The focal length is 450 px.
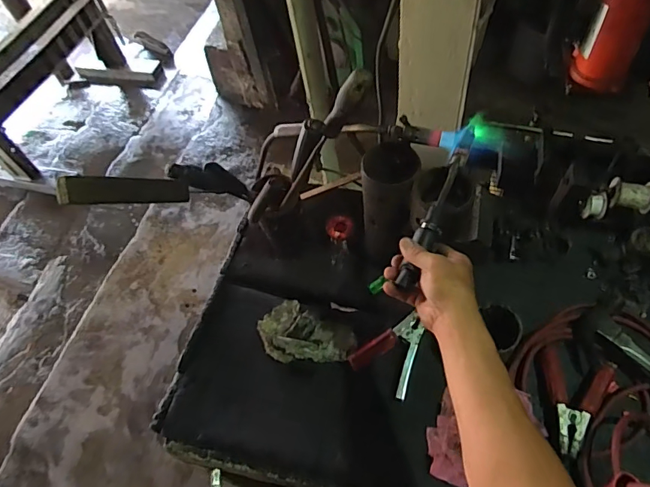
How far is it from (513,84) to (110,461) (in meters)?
2.469

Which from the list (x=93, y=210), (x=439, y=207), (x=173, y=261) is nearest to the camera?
(x=439, y=207)

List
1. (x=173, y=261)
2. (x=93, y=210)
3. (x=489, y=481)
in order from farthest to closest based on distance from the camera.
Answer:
(x=93, y=210) → (x=173, y=261) → (x=489, y=481)

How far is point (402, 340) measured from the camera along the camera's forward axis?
74.3cm

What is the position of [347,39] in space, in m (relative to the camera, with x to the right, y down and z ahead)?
(0.109, -0.949, 2.106)

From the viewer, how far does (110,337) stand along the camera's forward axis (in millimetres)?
1857

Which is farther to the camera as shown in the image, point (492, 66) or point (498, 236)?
point (492, 66)

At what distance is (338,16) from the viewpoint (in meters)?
2.039

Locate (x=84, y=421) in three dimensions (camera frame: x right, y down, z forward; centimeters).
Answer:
(-83.6, 62.4, 166.3)

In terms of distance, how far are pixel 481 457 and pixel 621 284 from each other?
542 millimetres

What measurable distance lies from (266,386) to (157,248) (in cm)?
146.7

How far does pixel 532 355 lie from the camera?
0.697m

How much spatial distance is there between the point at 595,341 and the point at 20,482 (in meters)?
1.818

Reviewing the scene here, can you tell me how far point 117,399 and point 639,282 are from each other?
5.503 ft

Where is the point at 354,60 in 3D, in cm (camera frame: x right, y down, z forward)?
(14.2, -86.7, 214.2)

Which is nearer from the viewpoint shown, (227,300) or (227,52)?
(227,300)

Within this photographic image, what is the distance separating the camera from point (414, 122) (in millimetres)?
967

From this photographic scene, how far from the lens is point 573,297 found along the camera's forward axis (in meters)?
0.766

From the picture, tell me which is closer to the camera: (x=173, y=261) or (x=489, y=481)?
(x=489, y=481)

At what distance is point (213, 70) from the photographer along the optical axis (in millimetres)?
2495

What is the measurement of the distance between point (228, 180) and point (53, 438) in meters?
1.519

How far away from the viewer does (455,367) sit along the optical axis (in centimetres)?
46.8

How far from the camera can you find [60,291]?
7.696 feet
